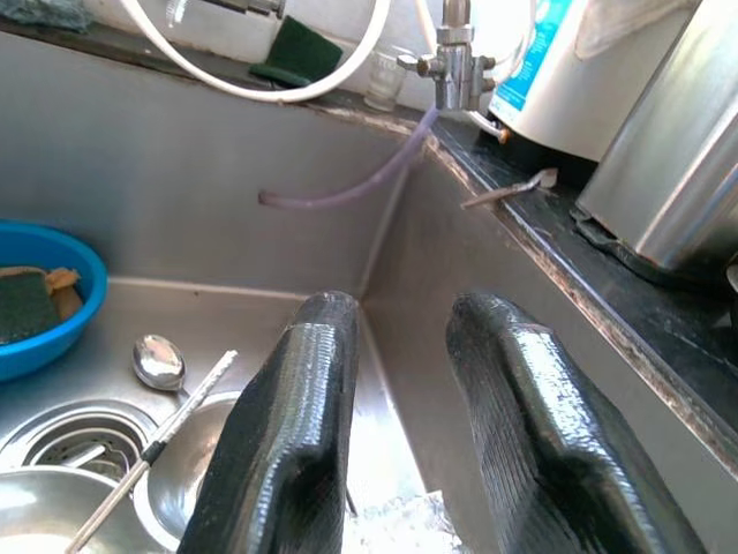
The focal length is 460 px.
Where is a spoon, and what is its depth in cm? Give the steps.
Position in the image: (157, 362)
Edges: (133, 362), (183, 362)
Size in the image = 183 - 133 = 50 px
True size ~ 4.1 cm
Depth = focal length * true size / size in the image = 460 * 4.1 / 50 = 37.7 cm
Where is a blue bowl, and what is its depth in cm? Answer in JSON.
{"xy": [46, 299], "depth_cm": 39.9}
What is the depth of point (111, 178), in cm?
41.9
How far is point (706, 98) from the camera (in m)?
0.271
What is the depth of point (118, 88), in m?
0.380
